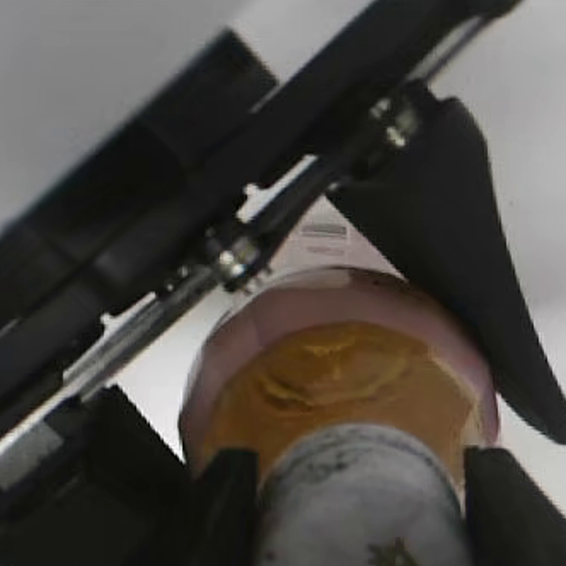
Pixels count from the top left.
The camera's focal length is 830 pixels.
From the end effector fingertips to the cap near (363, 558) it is 0.9 inches.
